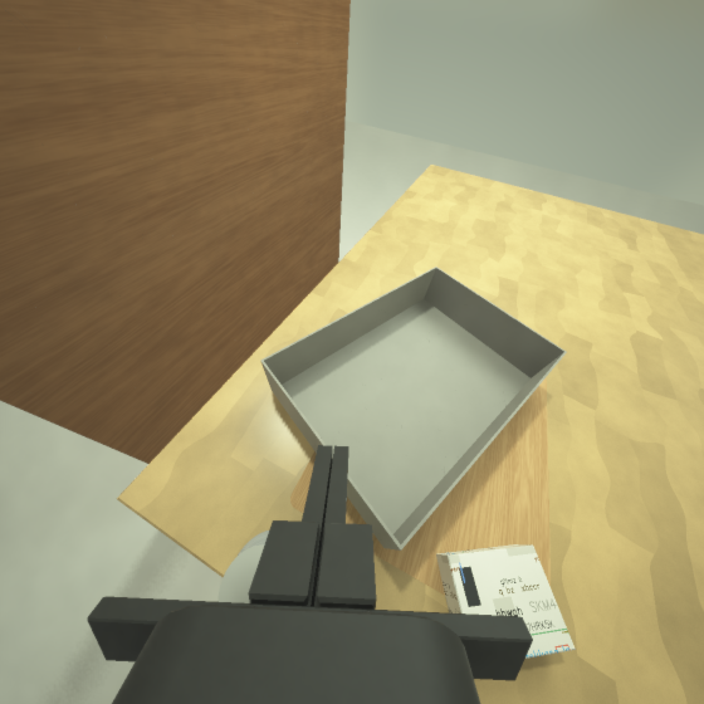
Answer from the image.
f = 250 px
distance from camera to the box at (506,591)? 185 mm
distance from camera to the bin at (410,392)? 304 mm
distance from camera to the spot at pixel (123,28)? 326 mm
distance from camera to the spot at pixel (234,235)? 617 mm
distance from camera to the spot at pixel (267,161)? 615 mm
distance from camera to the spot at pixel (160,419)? 638 mm
